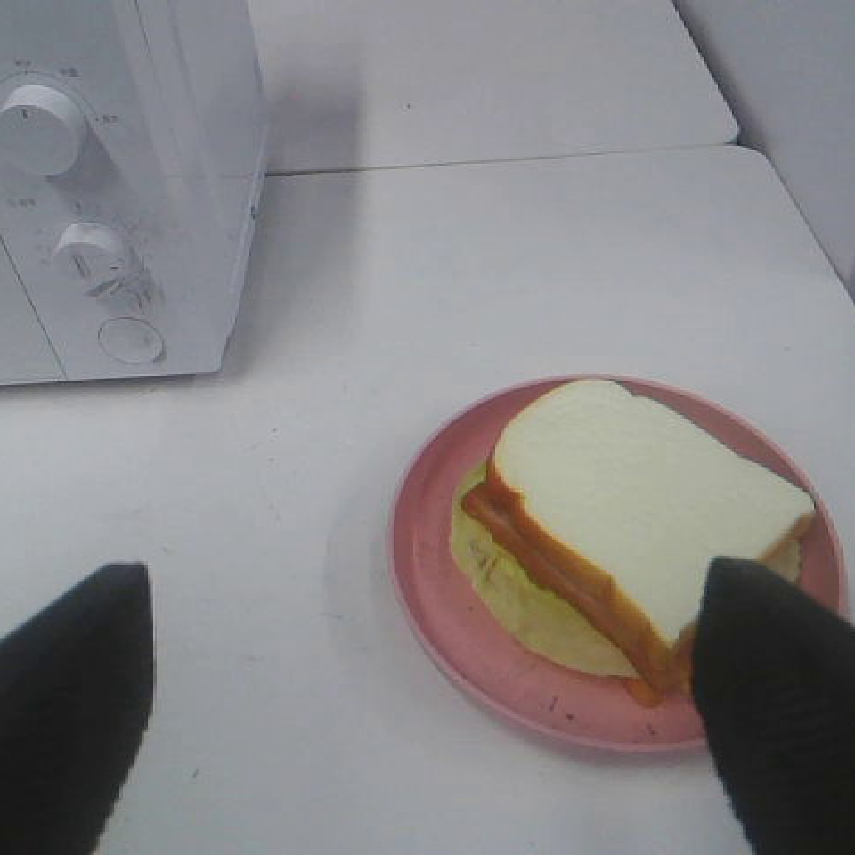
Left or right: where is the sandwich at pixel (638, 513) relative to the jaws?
right
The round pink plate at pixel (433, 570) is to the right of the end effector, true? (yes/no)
yes
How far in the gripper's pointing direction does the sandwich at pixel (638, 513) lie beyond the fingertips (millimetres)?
252
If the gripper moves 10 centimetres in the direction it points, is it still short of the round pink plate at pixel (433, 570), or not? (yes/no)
yes
